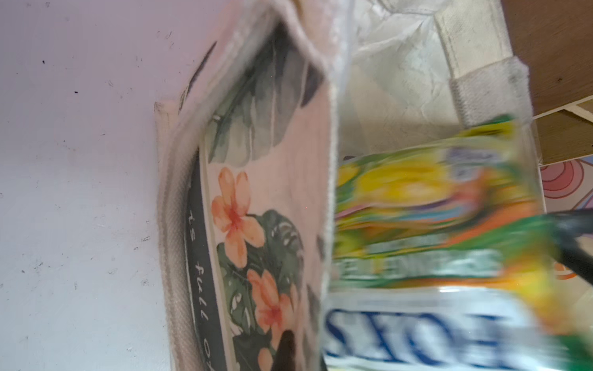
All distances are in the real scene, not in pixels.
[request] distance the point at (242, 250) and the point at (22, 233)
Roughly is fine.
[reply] 228 mm
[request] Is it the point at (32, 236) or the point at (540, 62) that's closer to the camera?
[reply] The point at (32, 236)
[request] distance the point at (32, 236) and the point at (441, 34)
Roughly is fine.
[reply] 345 mm
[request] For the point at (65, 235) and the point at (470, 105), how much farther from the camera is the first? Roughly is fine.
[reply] 60 mm
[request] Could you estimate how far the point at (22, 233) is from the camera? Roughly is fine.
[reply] 222 mm
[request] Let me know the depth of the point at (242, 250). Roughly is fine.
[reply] 125 mm
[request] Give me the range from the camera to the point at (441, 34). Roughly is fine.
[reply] 168 mm
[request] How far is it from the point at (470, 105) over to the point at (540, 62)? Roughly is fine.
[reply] 342 mm
